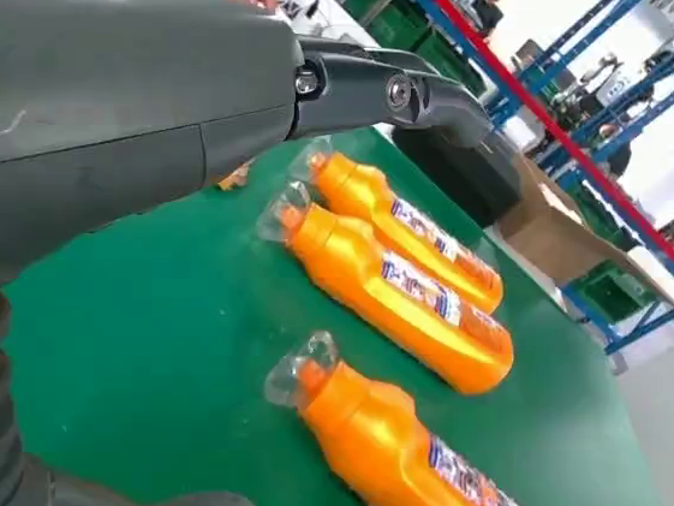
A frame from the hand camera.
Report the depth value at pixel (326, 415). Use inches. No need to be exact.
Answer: ~13 inches
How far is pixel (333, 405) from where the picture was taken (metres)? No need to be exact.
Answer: ~0.33 metres
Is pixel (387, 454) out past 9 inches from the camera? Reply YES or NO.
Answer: YES
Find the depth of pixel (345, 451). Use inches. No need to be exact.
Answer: ~13 inches
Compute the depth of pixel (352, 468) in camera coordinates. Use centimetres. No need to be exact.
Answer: ~33 centimetres
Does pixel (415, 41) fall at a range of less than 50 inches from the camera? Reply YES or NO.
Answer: NO
